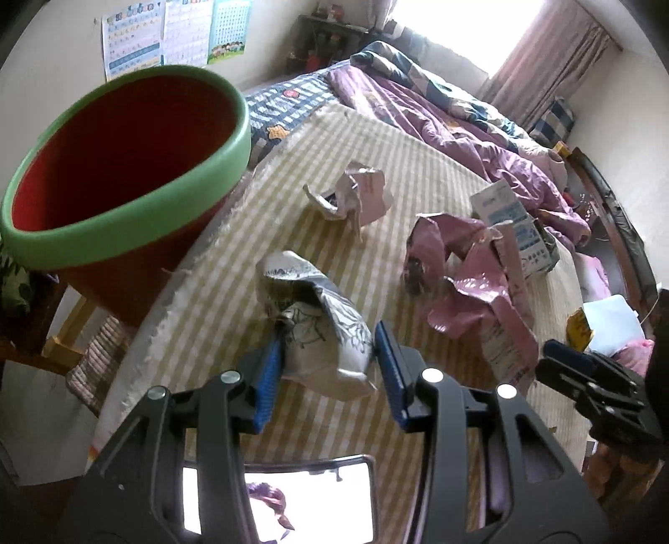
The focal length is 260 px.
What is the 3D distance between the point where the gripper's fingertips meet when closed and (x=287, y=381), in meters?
0.042

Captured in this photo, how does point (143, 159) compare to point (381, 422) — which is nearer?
point (381, 422)

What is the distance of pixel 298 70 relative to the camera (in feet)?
7.020

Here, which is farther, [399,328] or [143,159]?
[143,159]

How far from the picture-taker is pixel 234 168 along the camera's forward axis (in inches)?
5.98

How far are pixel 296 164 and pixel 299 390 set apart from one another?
18.7 centimetres

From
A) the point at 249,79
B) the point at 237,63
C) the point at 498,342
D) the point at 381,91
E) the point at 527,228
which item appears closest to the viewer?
the point at 498,342

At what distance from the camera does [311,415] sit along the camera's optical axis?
129 millimetres

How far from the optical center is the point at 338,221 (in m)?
0.203

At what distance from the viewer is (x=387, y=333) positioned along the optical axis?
103 millimetres

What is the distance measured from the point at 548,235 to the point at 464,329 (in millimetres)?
275

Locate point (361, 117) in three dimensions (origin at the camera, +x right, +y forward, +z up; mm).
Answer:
(39, 315, 200)

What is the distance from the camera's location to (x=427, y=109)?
1.174 m

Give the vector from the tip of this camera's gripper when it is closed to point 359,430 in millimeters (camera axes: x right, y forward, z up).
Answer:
(16, 0, -67)

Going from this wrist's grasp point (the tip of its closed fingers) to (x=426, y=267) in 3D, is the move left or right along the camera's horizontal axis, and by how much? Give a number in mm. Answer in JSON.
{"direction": "right", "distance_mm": 63}

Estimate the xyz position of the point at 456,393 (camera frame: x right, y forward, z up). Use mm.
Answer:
(38, 66, -41)

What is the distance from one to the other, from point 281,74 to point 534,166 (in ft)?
8.038

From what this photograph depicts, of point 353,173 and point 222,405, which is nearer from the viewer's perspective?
point 222,405

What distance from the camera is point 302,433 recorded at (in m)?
0.122

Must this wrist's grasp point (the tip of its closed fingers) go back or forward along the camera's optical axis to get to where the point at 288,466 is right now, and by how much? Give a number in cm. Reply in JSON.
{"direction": "back", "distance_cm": 2.6}

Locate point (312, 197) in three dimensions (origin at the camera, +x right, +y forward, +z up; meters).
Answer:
(-0.015, 0.183, 0.047)

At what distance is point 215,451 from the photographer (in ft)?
0.146

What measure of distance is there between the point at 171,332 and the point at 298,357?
0.280ft

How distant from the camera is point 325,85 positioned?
3.623 feet

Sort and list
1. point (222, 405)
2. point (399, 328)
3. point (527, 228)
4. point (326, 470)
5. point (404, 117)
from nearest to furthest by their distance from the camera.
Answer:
point (222, 405) < point (326, 470) < point (399, 328) < point (527, 228) < point (404, 117)

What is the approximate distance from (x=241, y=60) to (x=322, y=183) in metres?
2.109

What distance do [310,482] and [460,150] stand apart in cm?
107.2
